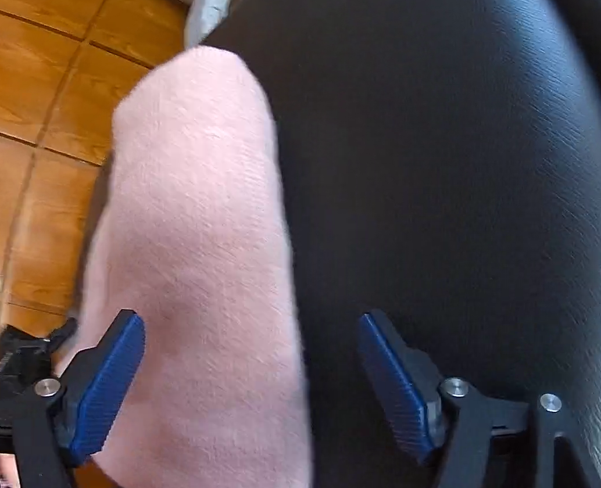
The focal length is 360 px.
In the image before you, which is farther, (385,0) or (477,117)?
(385,0)

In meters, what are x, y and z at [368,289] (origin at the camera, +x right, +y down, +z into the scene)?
(0.028, 0.019, 0.147)

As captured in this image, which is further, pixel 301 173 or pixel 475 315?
pixel 301 173

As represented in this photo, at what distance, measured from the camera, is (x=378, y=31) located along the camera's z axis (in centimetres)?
17.0

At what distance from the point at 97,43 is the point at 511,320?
1141 mm

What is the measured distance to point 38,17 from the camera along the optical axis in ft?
2.20

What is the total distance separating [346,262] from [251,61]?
20.3cm

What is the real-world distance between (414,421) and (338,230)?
0.340 feet

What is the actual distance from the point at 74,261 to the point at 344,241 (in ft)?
2.65

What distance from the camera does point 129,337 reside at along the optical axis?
0.10 m

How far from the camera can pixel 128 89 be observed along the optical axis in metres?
0.88

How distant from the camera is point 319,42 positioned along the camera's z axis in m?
0.21

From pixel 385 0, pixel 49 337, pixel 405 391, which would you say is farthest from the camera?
pixel 49 337

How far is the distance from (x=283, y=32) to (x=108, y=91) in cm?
83.3

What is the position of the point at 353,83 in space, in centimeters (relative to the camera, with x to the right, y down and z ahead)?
(3.0, -8.4, 17.8)

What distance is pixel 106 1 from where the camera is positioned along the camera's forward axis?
2.730ft

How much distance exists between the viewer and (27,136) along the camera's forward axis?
66.8 centimetres

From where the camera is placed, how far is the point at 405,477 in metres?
0.11

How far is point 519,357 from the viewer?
0.10 meters

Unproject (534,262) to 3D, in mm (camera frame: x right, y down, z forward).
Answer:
(77, 7, 101)

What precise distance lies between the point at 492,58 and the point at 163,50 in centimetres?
113.8

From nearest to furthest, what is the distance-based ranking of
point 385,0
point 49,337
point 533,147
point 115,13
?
point 533,147, point 385,0, point 49,337, point 115,13
